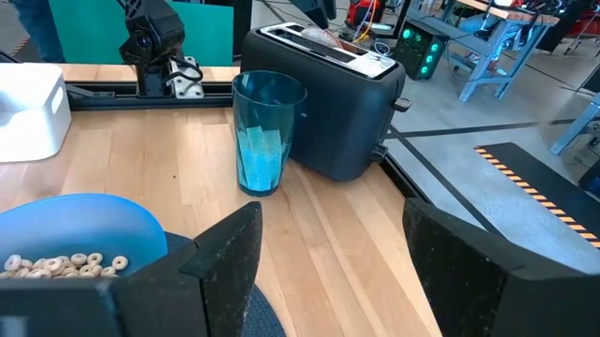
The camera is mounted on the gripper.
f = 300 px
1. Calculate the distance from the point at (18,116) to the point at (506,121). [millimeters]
around 3503 millimetres
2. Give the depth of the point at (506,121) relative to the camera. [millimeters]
around 2937 millimetres
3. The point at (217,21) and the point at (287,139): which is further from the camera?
the point at (217,21)
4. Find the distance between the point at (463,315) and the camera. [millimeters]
around 73 millimetres
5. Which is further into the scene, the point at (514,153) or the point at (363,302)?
the point at (514,153)
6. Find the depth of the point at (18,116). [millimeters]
around 379 millimetres
